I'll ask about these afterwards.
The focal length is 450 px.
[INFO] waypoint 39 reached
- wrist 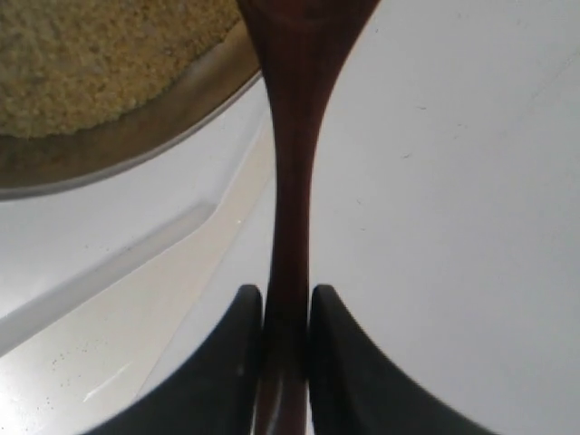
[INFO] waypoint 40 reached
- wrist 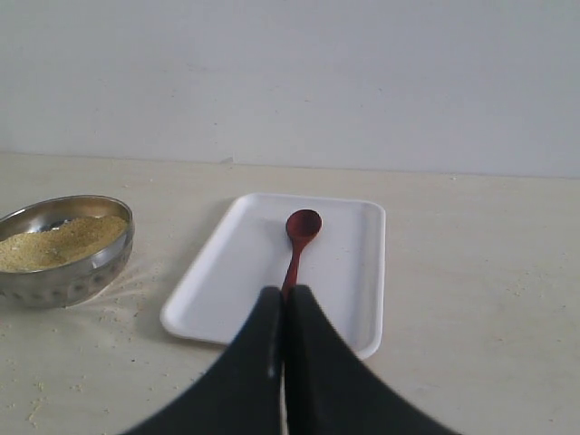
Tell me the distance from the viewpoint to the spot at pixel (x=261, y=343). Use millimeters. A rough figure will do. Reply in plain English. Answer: Looks like 86mm.
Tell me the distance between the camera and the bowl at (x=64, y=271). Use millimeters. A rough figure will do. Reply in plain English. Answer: I'd estimate 380mm.
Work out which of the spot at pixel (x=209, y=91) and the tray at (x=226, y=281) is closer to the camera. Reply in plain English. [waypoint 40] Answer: Should be the tray at (x=226, y=281).
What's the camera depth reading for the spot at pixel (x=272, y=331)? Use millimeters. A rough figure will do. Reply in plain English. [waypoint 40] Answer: 91mm, roughly.
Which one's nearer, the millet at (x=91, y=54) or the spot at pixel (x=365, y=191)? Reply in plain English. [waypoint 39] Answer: The millet at (x=91, y=54) is closer to the camera.
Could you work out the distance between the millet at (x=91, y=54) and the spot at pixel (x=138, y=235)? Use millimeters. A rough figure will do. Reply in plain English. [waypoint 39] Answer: It comes to 252mm.
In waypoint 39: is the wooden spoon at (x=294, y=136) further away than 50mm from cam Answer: yes
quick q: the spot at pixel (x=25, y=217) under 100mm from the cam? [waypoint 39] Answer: no
